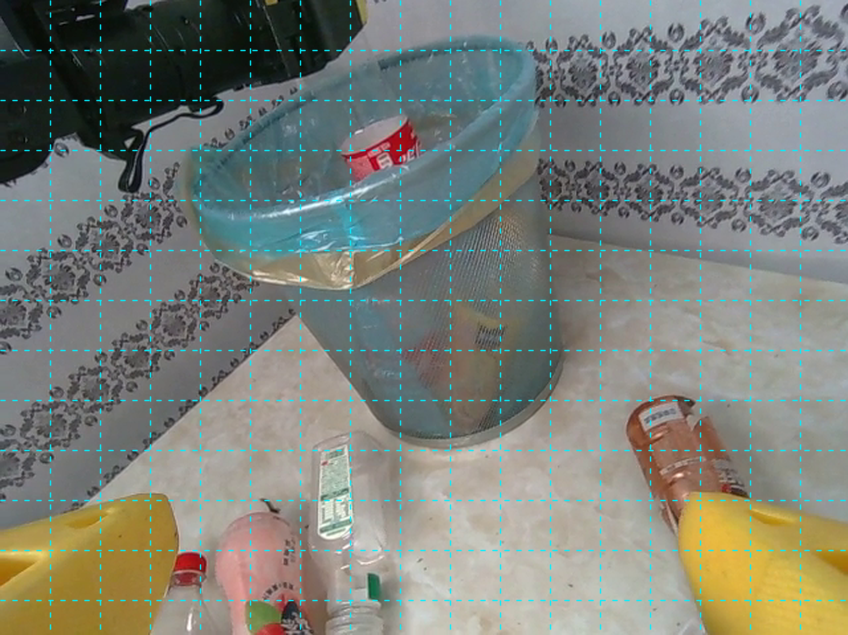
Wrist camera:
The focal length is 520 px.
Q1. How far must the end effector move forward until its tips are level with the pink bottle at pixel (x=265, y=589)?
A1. around 7.4 in

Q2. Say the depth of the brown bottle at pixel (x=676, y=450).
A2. around 14.0 in

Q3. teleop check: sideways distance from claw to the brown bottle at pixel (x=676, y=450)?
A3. 6.8 in right

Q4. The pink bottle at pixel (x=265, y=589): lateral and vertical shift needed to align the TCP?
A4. 4.6 in left, 10.5 in down

